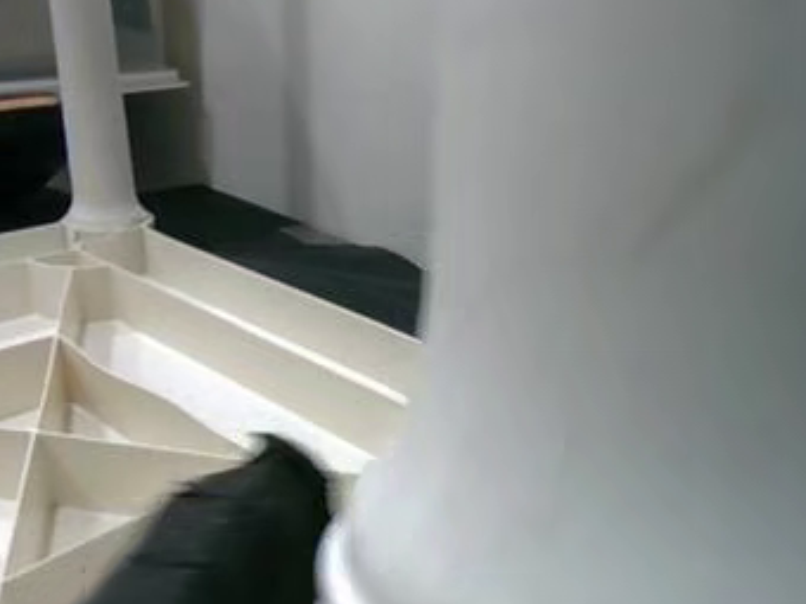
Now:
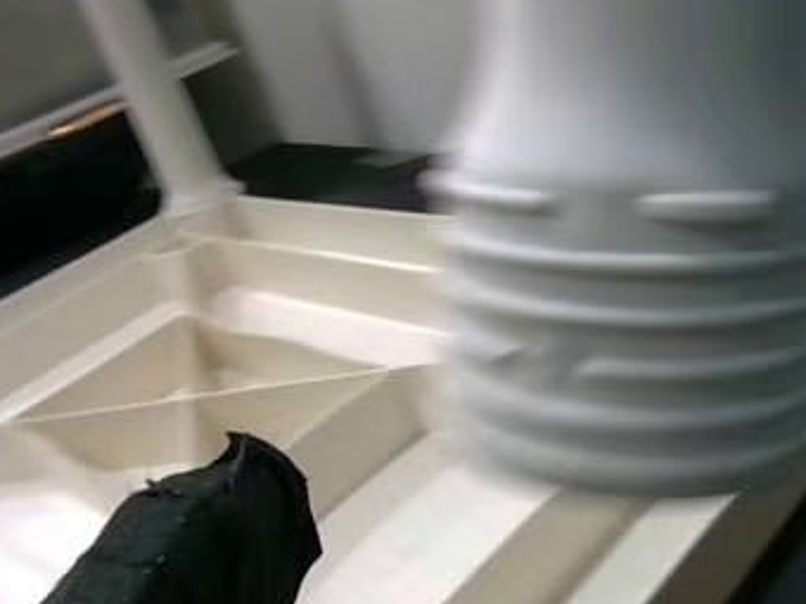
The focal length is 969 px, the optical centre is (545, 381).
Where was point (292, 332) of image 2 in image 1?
[166, 388]
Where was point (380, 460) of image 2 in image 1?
hidden
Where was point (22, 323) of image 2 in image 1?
out of view
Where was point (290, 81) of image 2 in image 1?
[234, 130]
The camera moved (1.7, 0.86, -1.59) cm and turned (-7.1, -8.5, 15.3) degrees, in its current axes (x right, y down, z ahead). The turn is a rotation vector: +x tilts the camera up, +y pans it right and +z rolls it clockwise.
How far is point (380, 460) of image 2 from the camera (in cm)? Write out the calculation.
Same point in image 1: hidden, so can't triangulate
Depth ≈ 35.7 cm
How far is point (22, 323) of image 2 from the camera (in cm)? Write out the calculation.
Same point in image 1: out of view, so can't triangulate
Depth ≈ 51.5 cm
